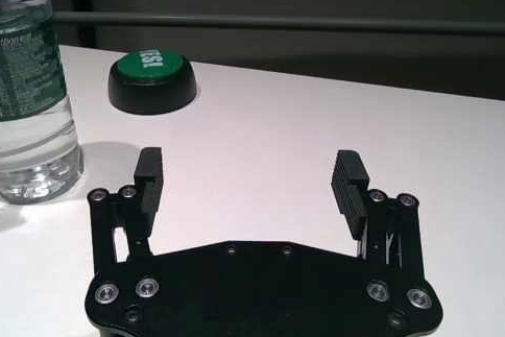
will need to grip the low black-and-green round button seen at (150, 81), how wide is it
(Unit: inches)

about 3.2in

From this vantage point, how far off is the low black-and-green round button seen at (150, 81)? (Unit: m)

about 0.371m

